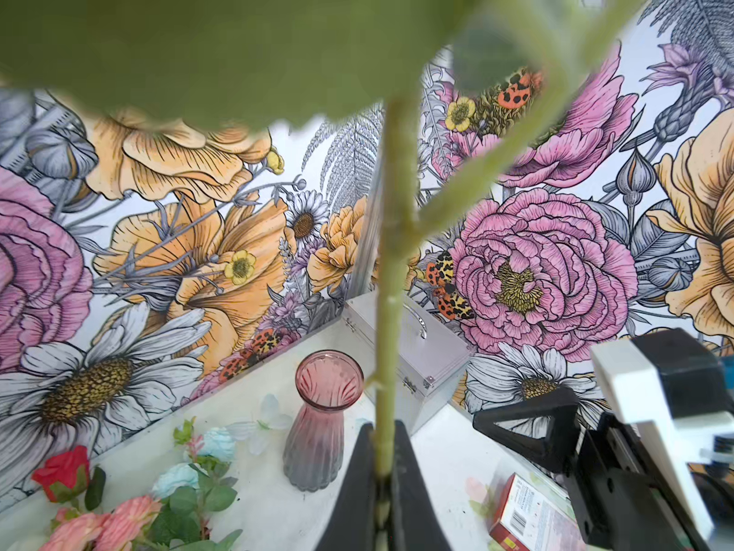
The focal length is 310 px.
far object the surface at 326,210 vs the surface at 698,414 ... the surface at 326,210
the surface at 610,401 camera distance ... 6.3 inches
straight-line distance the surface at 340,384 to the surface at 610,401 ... 14.1 inches
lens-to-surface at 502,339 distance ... 26.5 inches
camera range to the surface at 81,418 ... 19.1 inches
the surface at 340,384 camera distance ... 18.3 inches
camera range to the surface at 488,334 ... 27.2 inches
